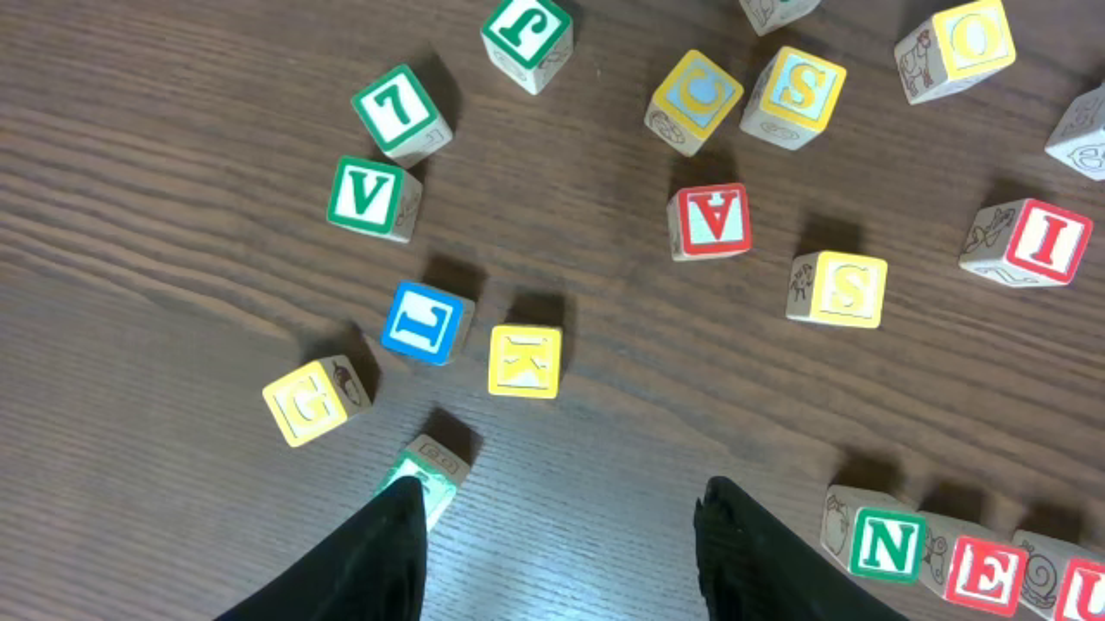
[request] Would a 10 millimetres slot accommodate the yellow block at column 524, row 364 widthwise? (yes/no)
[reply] No.
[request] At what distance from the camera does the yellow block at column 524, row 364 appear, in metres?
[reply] 0.243 metres.
